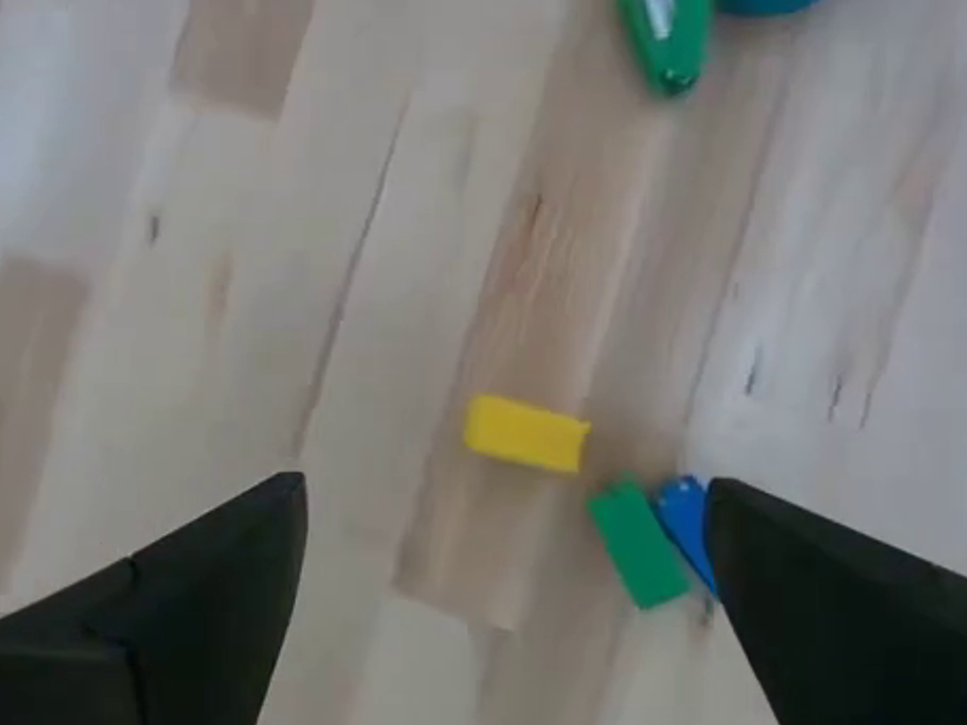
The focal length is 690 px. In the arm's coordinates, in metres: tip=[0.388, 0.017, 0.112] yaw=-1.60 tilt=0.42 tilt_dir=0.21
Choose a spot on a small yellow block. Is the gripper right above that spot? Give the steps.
Small yellow block: at (523, 434)
Spot straight below the gripper: (512, 461)
Offset right in the picture ≈ 0.004 m
Offset up in the picture ≈ 0.008 m
Picture right, in the arm's axes = (cos(yaw), sin(yaw)) = (cos(-1.60), sin(-1.60)) = (-0.029, -1.000)
Picture up, in the arm's axes = (-sin(yaw), cos(yaw)) = (1.000, -0.029)
Move = offset right * picture right + offset up * picture up = 0.004 * (-0.029, -1.000) + 0.008 * (1.000, -0.029) = (0.008, -0.004) m
New position = tip + move = (0.388, 0.017) + (0.008, -0.004) = (0.396, 0.013) m
Length of the move = sqrt(0.008^2 + (-0.004)^2) = 0.009 m
Lined up (within 0.02 m)? 0.009 < 0.02, so yes
